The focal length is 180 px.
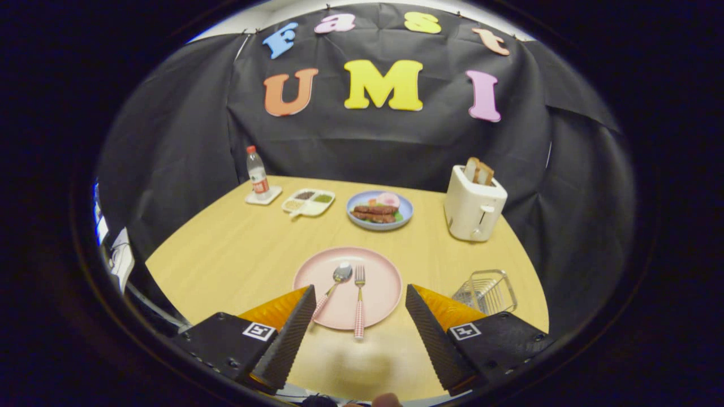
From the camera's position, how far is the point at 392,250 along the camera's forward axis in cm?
41.3

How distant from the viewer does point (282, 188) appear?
0.708 metres

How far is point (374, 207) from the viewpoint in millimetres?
522

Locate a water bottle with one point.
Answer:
(258, 174)

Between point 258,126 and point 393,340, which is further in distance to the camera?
point 258,126

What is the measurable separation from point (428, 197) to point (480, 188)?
0.305 m

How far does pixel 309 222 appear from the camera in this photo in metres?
0.499

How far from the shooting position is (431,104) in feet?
2.022

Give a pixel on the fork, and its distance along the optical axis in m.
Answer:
[360, 310], 0.258 m

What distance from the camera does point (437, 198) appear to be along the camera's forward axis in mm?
677

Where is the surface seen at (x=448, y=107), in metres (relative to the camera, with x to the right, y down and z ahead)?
(0.349, -0.487, 0.607)

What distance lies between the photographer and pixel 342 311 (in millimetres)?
256

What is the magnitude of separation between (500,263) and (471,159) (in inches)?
13.55

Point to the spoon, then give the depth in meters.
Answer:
(335, 286), 0.303 meters

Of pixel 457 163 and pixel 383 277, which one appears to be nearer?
pixel 383 277

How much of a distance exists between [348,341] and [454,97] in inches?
37.61

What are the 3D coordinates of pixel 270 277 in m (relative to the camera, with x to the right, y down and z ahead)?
(-0.200, 0.167, 0.311)

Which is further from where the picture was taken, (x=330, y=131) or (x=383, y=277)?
(x=330, y=131)

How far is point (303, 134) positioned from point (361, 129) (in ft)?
0.900

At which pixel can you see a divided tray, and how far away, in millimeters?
(308, 202), 572 millimeters

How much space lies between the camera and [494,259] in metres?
0.365

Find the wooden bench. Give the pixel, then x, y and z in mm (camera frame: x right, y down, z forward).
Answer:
(227,254), at (-351, 137, 339)

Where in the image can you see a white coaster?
[264, 196]
